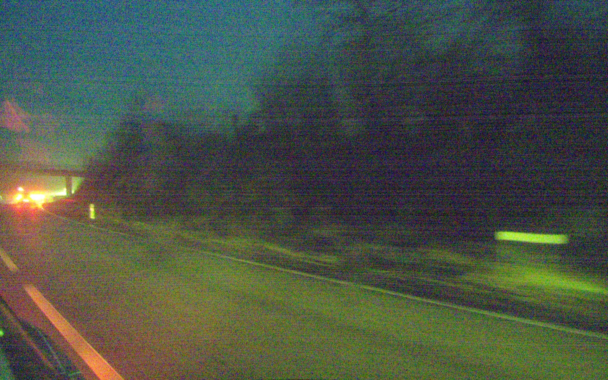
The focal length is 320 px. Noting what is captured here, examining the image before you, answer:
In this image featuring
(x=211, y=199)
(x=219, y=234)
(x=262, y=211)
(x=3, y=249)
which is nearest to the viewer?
(x=3, y=249)

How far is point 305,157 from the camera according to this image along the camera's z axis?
12.8m

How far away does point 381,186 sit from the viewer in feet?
36.3

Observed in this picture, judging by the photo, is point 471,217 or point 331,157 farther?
point 331,157

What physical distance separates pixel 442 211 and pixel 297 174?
6.89 metres

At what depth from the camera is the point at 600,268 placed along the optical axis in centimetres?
606

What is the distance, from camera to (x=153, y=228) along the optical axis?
15969 millimetres

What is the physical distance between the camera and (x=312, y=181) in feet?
44.8

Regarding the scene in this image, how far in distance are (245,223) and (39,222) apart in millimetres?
14052

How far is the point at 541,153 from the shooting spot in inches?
330

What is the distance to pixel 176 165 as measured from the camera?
2156cm

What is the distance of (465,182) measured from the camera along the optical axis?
8.71 meters

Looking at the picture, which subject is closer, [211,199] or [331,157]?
[331,157]

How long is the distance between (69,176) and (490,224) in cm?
7144

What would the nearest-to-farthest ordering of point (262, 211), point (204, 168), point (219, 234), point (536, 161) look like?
point (536, 161)
point (219, 234)
point (262, 211)
point (204, 168)

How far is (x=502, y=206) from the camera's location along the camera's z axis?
7.93m

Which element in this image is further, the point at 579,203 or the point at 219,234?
the point at 219,234

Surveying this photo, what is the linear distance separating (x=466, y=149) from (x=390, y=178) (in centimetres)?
281

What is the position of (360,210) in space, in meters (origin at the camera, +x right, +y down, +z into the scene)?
(2.14, 0.72, 11.11)

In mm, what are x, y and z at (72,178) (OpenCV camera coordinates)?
(-44117, -1926, 61363)

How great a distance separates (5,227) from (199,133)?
12.8 metres

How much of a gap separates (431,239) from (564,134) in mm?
3814

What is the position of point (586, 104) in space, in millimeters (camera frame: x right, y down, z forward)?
(7026, -1991, 7718)
